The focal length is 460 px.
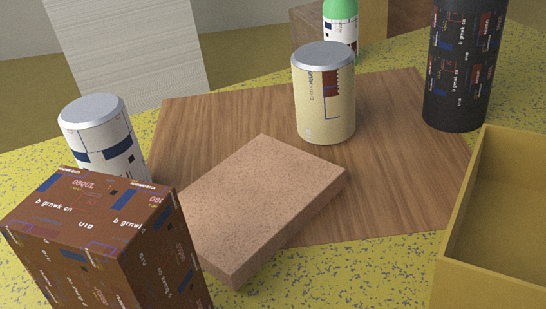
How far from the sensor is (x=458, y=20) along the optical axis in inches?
18.97

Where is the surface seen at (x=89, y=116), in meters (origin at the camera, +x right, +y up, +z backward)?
(-0.179, 0.037, -0.450)

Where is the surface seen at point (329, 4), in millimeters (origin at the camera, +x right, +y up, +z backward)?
(83, 219, -670)

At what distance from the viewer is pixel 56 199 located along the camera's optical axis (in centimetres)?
29.8

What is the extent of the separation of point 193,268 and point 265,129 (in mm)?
308

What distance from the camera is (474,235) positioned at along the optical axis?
43.1 cm

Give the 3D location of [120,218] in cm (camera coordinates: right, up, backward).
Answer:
(-9.2, -3.9, -27.7)

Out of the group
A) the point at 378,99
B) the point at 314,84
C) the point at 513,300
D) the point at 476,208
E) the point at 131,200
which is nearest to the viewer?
the point at 131,200

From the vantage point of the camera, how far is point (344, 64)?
508 mm

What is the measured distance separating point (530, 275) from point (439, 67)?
0.245 meters

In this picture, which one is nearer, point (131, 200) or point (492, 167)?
point (131, 200)

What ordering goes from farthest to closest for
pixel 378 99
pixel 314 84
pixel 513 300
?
pixel 378 99 > pixel 314 84 > pixel 513 300

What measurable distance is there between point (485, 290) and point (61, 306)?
1.000 feet

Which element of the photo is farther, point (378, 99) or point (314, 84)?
point (378, 99)

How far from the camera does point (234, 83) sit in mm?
2697

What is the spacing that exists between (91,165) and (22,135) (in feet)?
7.703

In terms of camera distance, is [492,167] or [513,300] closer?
[513,300]

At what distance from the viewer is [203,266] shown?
43.5 cm

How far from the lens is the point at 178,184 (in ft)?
1.789

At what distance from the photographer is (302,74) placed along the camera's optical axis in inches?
20.40

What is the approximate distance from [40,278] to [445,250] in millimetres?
287

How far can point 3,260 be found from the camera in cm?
48.0

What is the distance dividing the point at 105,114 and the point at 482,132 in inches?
14.41
